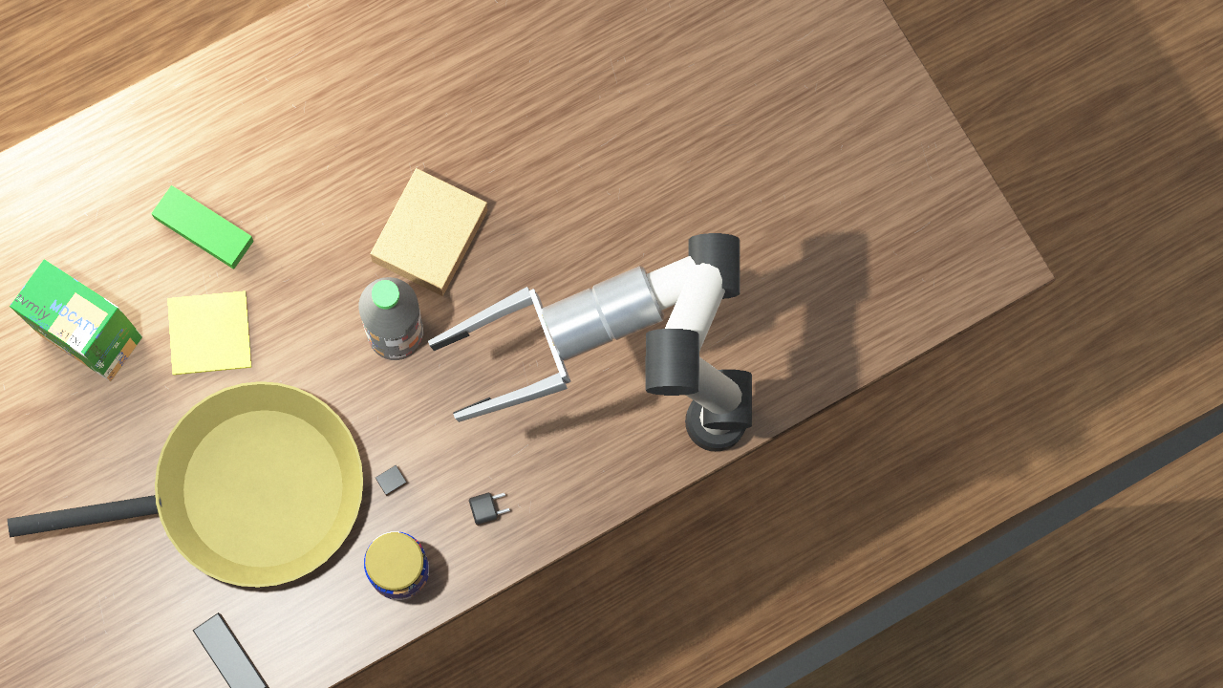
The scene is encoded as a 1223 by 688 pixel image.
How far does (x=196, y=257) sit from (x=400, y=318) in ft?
1.064

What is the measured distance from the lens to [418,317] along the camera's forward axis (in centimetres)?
244.2

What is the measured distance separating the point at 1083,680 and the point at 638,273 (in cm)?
140.8

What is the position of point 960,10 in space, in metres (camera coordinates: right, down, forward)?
(0.581, -0.554, 3.538)

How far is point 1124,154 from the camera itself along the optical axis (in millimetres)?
3499

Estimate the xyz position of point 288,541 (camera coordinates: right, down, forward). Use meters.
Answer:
(-0.379, 0.231, 2.493)

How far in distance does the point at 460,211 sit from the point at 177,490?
1.535 feet

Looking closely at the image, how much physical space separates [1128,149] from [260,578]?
5.704ft

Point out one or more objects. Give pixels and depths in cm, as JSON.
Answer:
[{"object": "block", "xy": [203, 226], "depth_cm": 254.4}, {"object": "pan", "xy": [245, 486], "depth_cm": 250.4}]

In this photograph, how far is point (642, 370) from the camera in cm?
255.8

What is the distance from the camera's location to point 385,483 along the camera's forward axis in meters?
2.501

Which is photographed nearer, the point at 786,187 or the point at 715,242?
the point at 715,242

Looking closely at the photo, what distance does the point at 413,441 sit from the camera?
2528 mm

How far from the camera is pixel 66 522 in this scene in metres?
2.428

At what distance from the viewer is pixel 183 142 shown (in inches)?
101.94

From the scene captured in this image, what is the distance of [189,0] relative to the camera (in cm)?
348.1

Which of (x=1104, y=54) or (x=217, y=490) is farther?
(x=1104, y=54)
